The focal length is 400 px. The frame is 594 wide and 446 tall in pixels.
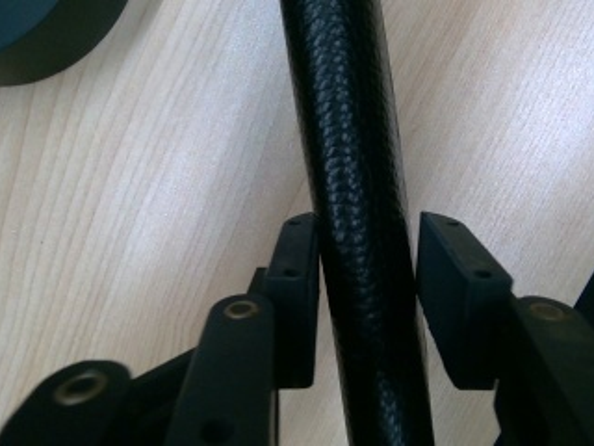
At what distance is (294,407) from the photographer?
0.625 ft

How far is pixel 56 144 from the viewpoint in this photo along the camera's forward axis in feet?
0.65

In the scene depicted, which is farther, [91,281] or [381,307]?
[91,281]

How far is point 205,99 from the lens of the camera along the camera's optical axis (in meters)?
0.18

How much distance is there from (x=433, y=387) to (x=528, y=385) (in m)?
0.13

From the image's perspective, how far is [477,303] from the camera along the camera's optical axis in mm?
73

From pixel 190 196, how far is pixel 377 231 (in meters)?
0.12

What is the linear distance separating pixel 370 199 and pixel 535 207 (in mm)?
112

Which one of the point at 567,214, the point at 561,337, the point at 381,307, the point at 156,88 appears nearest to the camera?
the point at 561,337

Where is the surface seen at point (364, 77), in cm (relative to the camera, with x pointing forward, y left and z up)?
(8.9, -1.5, 3.3)

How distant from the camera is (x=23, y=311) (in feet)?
0.70

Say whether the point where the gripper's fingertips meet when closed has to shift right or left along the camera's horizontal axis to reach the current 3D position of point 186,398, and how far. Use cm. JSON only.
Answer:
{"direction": "left", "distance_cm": 3.4}

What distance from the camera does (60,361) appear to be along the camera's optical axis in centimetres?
21.2

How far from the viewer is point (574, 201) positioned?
0.16 metres

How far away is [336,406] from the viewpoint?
7.39 inches

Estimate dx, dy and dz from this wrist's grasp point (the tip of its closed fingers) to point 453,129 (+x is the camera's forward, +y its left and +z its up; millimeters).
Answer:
(54, -47, 46)

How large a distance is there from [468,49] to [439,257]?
115mm

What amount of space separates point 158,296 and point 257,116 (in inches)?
3.82

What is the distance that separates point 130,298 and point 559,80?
0.21 metres

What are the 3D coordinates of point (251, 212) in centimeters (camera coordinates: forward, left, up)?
(18.5, 2.0, 0.5)

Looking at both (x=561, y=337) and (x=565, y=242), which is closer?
(x=561, y=337)

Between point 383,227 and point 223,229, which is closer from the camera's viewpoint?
point 383,227

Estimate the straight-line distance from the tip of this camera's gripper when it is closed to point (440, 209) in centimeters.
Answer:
7.4

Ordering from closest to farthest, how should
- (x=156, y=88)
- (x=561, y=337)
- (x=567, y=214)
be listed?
(x=561, y=337)
(x=567, y=214)
(x=156, y=88)

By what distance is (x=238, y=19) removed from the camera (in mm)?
176

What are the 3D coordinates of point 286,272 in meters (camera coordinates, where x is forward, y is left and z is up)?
(0.080, 0.002, -0.010)

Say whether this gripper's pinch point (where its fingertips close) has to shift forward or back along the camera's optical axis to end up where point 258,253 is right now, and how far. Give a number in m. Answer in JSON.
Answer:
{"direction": "forward", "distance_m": 0.075}
